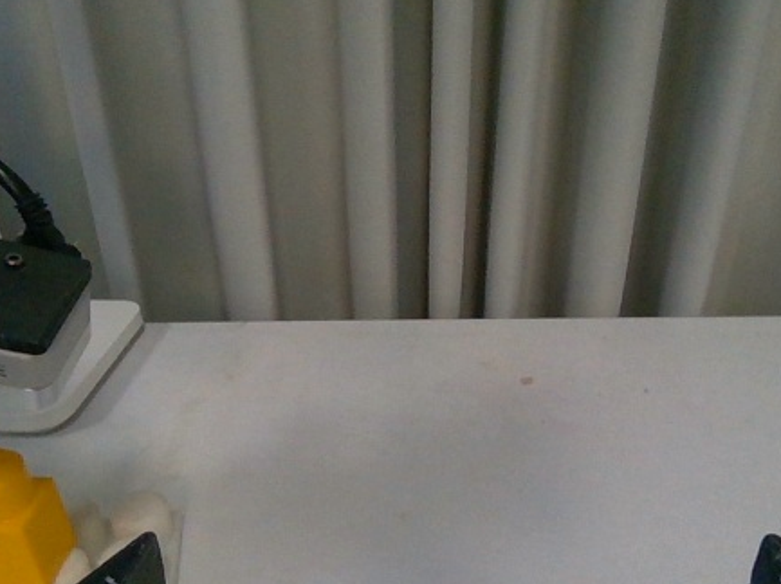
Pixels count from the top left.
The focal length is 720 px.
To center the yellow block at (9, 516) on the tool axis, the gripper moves 143 millimeters left and 97 millimeters down.
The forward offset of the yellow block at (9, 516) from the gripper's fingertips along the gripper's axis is 122 millimeters.
